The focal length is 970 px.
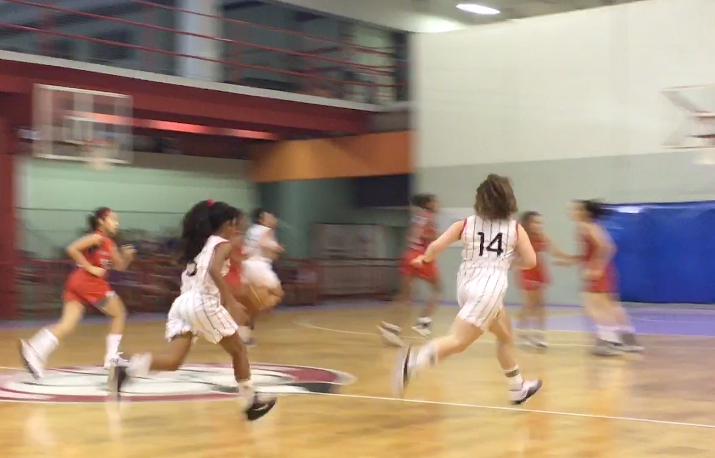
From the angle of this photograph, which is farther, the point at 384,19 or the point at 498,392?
the point at 384,19

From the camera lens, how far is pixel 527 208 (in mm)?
19984

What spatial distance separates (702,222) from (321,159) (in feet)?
28.1

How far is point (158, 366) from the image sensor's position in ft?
21.3

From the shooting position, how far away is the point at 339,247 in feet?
80.2

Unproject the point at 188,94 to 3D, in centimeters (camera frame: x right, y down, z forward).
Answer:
(-313, -250, 1788)

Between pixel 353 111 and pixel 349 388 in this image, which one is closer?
pixel 349 388

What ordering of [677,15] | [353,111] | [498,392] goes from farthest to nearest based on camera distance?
[353,111] > [677,15] > [498,392]

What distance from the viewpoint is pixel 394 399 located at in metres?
7.30

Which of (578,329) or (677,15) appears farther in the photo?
(677,15)

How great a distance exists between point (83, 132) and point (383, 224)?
38.4 feet

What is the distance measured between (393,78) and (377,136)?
106 inches

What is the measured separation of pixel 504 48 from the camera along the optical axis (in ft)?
66.6

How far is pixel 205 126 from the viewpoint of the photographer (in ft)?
65.6

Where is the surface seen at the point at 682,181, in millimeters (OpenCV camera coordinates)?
(6041, -886, 17938)

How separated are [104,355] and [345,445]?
610 centimetres

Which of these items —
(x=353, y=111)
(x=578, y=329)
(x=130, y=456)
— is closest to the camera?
(x=130, y=456)

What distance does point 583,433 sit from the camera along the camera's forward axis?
19.2ft

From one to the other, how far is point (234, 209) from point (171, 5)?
15941mm

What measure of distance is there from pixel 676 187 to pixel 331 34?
9986 mm

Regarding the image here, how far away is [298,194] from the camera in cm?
2459

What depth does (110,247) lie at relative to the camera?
29.0 ft

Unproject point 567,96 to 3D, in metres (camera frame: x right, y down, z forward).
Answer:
(4.22, -2.66, 19.42)
